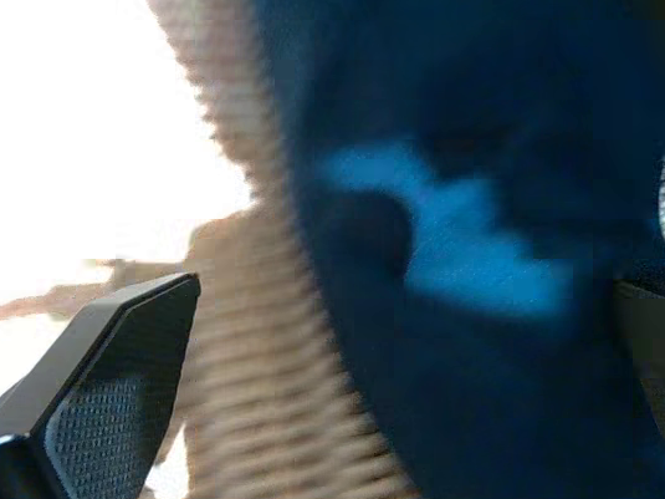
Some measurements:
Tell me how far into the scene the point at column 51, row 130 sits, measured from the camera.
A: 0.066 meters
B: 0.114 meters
B

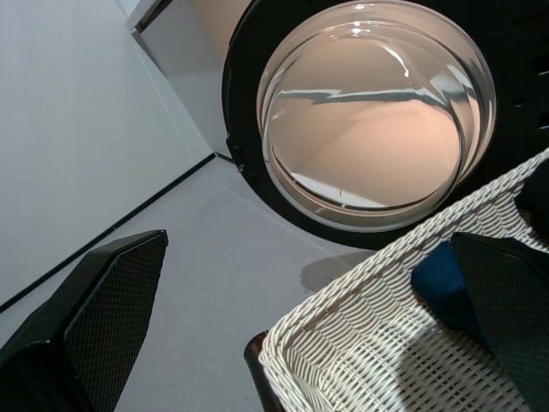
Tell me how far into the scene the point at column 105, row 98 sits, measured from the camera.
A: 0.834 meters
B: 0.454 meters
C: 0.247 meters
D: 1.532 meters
D

